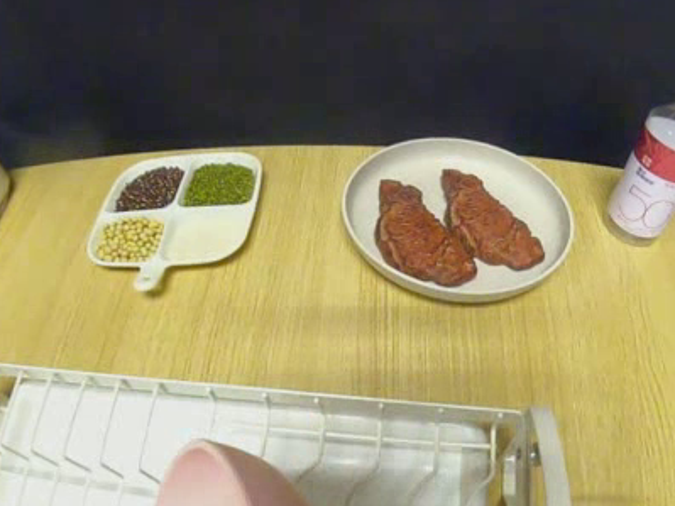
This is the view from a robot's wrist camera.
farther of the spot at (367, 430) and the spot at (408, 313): the spot at (408, 313)
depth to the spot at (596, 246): 447mm
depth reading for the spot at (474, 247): 431mm
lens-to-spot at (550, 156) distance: 589mm
